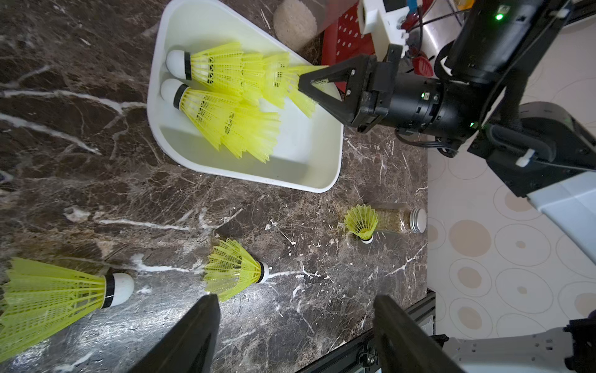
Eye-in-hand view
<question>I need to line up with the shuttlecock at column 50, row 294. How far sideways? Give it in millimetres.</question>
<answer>left: 175 millimetres</answer>
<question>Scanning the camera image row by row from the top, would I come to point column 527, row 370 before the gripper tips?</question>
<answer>no</answer>
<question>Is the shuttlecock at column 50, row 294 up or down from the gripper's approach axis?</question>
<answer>down</answer>
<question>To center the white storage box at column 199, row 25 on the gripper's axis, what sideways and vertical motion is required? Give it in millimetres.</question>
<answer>left: 101 millimetres, then up: 131 millimetres</answer>
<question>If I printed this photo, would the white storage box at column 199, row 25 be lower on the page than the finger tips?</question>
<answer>no</answer>
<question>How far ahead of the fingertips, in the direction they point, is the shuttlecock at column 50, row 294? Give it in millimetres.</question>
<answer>about 38 millimetres</answer>
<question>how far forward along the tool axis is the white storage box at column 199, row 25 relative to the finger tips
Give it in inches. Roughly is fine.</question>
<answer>about 8 inches</answer>
